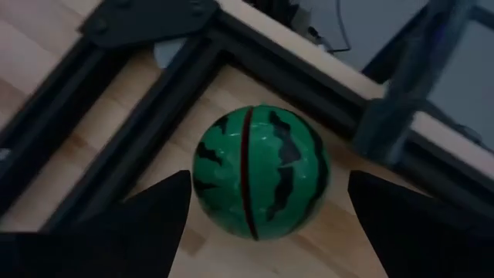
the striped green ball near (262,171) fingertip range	14 millimeters
